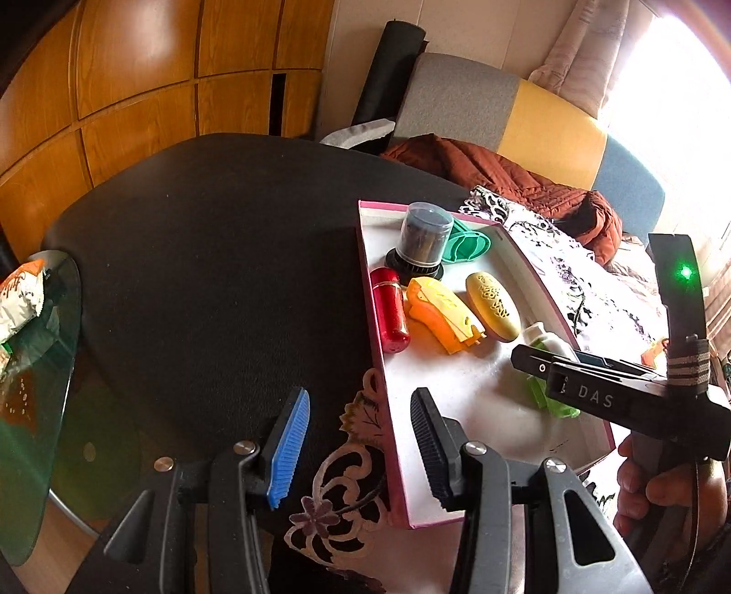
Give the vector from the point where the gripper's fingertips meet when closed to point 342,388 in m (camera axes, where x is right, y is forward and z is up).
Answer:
(-0.011, 0.054, -0.012)

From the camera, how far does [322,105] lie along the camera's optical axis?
43.90 inches

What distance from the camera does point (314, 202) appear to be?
33.5 centimetres

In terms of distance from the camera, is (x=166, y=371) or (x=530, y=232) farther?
(x=530, y=232)

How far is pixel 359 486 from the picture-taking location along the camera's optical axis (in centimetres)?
14.3

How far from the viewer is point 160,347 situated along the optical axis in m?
0.18

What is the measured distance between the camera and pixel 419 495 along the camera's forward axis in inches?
5.52

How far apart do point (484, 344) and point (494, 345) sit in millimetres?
11

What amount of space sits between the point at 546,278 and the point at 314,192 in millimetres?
331

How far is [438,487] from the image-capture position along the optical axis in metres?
0.07

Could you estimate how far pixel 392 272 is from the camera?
225 millimetres

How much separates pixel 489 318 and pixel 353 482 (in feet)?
0.53

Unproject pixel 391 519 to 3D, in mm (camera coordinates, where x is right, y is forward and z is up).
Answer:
(18, 130, -114)

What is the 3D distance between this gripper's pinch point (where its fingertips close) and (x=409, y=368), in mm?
75

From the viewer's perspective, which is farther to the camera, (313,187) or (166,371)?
(313,187)

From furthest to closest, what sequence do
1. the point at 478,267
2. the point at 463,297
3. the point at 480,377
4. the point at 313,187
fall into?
the point at 313,187, the point at 478,267, the point at 463,297, the point at 480,377

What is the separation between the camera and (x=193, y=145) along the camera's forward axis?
0.48m

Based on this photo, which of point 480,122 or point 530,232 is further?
point 480,122

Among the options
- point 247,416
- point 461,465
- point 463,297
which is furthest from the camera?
point 463,297

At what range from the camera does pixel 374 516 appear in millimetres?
133

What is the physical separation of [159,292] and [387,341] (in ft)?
0.69

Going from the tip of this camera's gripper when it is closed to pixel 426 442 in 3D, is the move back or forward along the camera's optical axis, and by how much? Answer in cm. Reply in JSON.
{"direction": "back", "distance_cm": 4.3}

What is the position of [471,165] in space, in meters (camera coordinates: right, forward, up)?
(0.305, 0.638, 0.420)

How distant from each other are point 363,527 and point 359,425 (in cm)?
6.5

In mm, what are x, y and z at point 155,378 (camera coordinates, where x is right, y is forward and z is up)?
(-151, 165, -44)

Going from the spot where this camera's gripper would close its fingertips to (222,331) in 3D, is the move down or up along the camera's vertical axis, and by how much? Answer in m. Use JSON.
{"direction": "up", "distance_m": 0.025}

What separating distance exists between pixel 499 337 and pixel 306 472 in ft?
0.58
